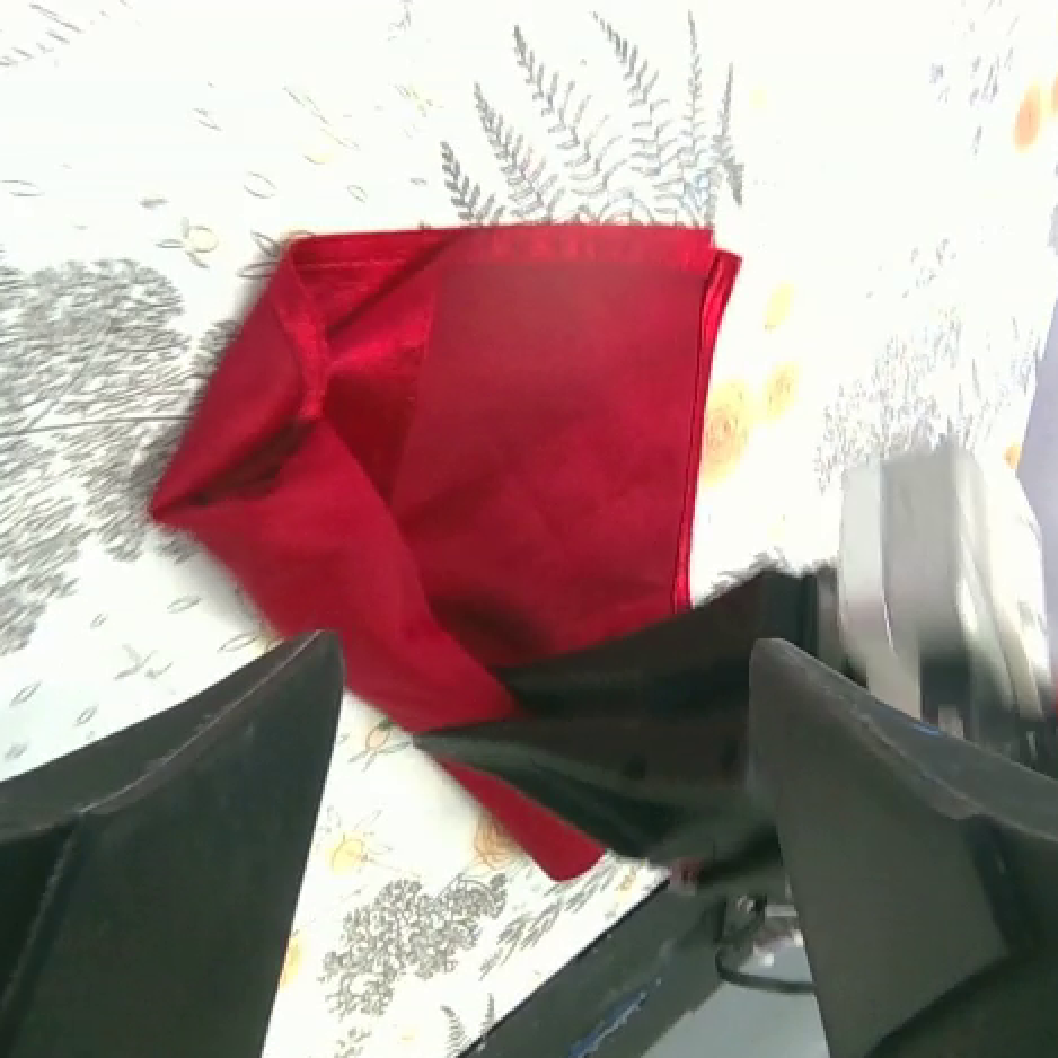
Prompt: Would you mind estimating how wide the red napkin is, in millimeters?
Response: Maybe 137 mm.

